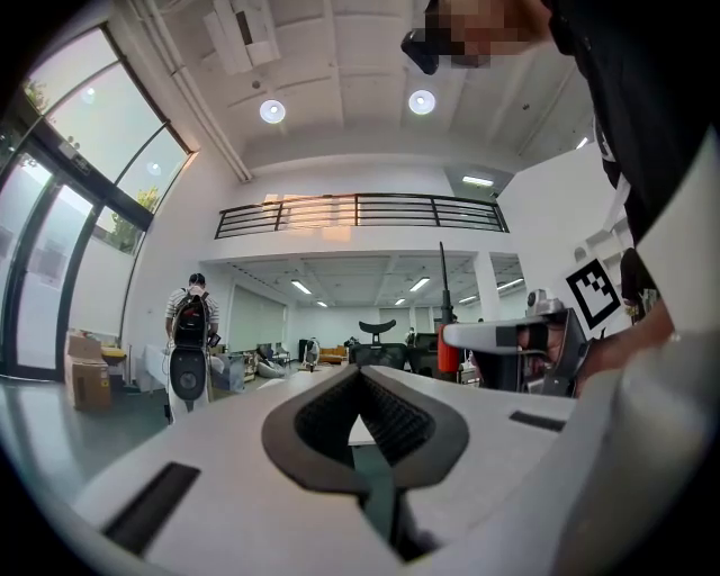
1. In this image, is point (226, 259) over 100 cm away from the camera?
yep
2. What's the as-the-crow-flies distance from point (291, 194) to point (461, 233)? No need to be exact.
352 cm
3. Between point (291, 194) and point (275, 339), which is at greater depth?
point (275, 339)
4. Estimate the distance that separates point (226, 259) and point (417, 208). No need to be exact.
383 cm
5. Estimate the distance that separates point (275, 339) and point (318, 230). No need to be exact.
534 cm
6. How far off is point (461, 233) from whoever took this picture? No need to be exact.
265 cm
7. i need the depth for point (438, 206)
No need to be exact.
305 cm
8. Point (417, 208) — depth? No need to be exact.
306 cm
